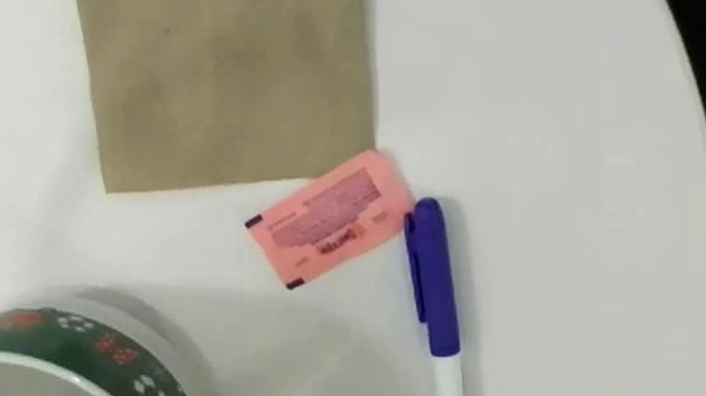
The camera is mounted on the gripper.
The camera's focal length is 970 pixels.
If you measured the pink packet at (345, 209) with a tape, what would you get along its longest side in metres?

0.061m.

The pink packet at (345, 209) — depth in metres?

0.378m.

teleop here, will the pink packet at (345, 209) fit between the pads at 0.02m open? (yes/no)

No.

